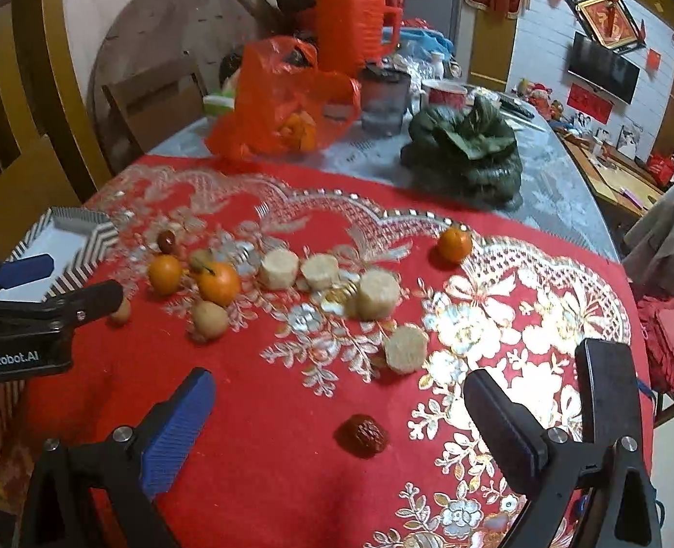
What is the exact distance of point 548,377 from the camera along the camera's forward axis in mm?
183

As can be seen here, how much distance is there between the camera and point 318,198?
0.331 m

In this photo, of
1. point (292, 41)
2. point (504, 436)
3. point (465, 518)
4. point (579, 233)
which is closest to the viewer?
point (504, 436)

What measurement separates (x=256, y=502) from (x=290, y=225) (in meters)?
0.250

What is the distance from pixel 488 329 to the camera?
216mm

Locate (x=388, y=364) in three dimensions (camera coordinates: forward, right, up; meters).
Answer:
(0.186, 0.033, -0.058)

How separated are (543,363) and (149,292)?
0.358m

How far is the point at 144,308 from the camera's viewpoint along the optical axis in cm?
23.5

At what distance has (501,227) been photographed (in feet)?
0.990

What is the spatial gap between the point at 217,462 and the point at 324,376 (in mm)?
96

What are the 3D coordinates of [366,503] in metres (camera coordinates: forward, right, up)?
(0.139, 0.018, -0.137)

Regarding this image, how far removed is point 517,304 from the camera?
0.758ft

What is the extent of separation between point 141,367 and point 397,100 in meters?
0.493

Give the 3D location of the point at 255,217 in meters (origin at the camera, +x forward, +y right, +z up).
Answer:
(0.313, -0.089, 0.062)

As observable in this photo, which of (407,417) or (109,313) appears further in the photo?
(407,417)

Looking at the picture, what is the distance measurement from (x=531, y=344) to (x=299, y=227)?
0.246m

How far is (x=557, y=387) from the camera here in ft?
0.579

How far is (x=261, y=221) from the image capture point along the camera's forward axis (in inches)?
12.10

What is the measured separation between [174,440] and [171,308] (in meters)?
0.191

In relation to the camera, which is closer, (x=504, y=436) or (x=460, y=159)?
(x=504, y=436)

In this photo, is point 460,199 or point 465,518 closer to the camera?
point 465,518

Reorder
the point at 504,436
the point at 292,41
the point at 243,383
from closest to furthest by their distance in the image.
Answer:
1. the point at 504,436
2. the point at 243,383
3. the point at 292,41

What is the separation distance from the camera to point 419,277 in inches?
9.97
